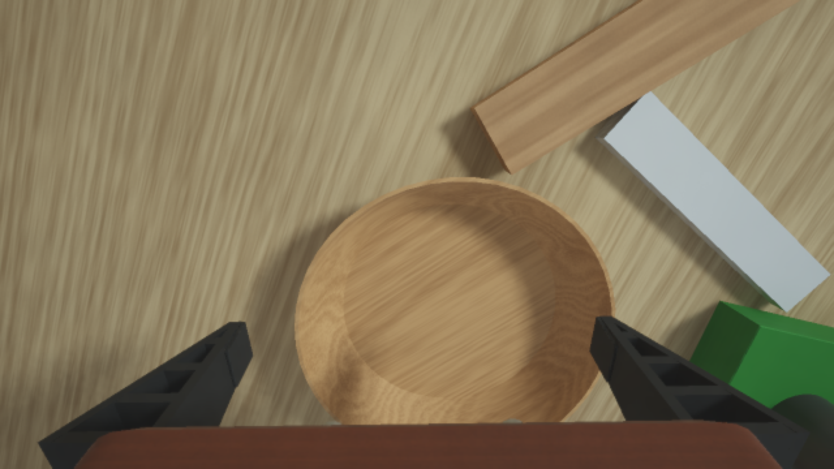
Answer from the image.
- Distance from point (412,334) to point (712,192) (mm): 157 millimetres
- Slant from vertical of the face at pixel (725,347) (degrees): 0°
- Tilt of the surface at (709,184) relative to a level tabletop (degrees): 0°
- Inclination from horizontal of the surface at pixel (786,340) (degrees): 1°
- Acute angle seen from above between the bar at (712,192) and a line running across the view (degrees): 40°
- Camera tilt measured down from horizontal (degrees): 73°
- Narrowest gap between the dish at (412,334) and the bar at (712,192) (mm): 40 millimetres
